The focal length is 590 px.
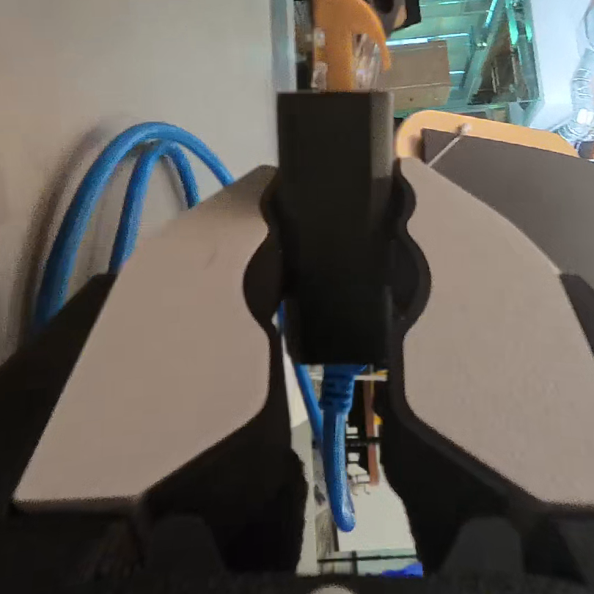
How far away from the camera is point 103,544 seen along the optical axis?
0.065 metres

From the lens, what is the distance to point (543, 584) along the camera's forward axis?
0.055m

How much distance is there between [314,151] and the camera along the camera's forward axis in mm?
103

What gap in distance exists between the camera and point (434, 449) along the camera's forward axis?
7.0 centimetres

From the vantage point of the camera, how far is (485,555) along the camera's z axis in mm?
60
